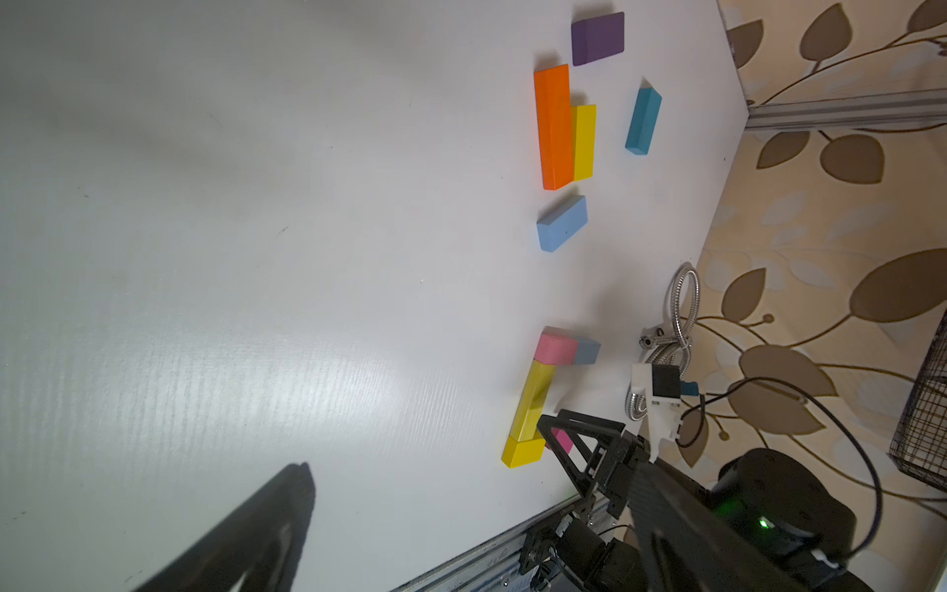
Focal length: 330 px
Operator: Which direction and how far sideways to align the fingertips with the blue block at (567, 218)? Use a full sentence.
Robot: To line the gripper up with the blue block at (567, 218), it needs to move 9.2 centimeters to the right.
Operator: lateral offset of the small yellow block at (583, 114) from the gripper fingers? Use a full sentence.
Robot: The TCP must translate sideways to align with the small yellow block at (583, 114), by 9.9 centimeters to the right.
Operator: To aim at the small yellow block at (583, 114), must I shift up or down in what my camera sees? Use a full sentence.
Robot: Going by the hand-eye camera, the hand must shift toward the small yellow block at (583, 114) up.
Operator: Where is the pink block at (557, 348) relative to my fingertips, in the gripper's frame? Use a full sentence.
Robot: The hand-frame displacement from the fingertips to the pink block at (557, 348) is 9.5 centimeters to the right, 13.0 centimeters down and 24.3 centimeters forward.
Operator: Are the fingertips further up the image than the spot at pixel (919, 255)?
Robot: No.
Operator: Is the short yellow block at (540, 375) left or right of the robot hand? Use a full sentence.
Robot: To bring the tool in line with the short yellow block at (540, 375), nudge it right.
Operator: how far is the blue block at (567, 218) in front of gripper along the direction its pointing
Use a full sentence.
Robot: For the fingertips to be even with the blue block at (567, 218), the arm must advance 25.6 centimeters.
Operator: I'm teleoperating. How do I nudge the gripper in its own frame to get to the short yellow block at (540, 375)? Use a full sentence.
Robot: The hand-frame displacement from the fingertips to the short yellow block at (540, 375) is 7.5 centimeters to the right, 15.2 centimeters down and 22.7 centimeters forward.
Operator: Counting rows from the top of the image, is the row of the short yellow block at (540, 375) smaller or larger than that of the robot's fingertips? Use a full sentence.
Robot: The row number is smaller for the short yellow block at (540, 375).
